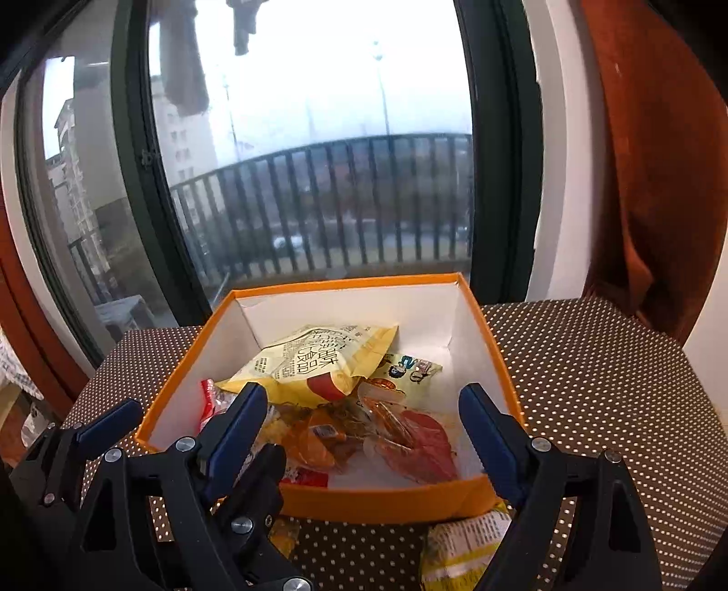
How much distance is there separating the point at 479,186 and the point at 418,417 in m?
0.472

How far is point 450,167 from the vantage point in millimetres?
501

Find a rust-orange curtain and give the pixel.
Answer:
(655, 182)

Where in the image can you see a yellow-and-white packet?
(464, 546)

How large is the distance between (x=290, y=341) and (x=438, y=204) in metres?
0.434

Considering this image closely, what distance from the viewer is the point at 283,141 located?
1.570 ft

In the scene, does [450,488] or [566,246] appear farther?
[566,246]

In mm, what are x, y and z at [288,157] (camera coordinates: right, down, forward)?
(-152, -315, 501)

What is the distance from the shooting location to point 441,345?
37.2 centimetres

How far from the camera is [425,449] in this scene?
22.4cm

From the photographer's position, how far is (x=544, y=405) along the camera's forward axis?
270 millimetres

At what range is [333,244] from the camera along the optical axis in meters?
0.617

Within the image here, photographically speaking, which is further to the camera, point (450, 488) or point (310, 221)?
point (310, 221)

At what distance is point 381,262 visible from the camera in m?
0.640

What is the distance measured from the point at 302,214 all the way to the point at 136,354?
0.477 m

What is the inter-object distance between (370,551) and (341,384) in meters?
0.160

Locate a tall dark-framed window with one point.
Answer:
(505, 182)

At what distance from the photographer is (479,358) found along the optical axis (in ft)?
0.807

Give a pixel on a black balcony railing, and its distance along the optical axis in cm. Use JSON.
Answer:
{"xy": [328, 214], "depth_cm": 57.5}

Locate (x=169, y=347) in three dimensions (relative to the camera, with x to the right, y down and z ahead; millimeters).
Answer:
(-379, 73, 452)

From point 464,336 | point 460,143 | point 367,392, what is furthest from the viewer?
point 460,143
